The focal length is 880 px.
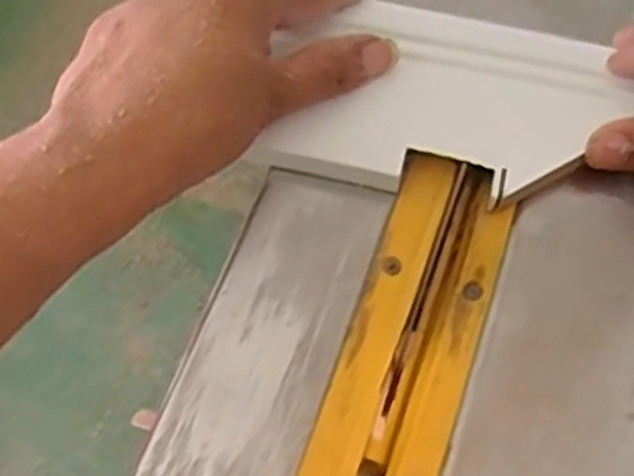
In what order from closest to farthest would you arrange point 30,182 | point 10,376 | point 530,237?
point 30,182 < point 530,237 < point 10,376

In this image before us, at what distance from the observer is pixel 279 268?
356 millimetres

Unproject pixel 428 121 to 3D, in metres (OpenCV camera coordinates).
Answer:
(0.048, -0.050, 0.376)

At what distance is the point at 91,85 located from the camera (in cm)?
32.7

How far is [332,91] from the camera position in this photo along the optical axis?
1.209ft

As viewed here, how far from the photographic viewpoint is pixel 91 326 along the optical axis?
2.083ft

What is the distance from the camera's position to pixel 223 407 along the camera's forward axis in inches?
12.92

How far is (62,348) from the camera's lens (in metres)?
0.63

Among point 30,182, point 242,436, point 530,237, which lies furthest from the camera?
point 530,237

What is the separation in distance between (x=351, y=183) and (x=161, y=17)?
0.327 feet

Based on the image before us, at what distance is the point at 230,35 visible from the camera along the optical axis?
33.0 centimetres

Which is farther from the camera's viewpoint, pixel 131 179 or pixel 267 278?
pixel 267 278

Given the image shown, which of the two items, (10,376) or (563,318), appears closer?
(563,318)

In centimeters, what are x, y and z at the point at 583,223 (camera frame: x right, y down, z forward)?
(11.2, -0.6, 36.5)

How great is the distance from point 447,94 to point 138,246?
0.34 metres

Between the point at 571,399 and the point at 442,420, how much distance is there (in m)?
0.05

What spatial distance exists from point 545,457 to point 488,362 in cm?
4.1

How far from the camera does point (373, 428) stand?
32.7cm

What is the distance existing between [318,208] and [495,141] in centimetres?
8.0

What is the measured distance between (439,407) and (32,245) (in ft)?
0.51

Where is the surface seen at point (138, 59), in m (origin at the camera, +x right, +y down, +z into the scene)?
(-0.066, -0.065, 0.330)

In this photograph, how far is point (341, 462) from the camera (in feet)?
1.05

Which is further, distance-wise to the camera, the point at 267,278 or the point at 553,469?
the point at 267,278
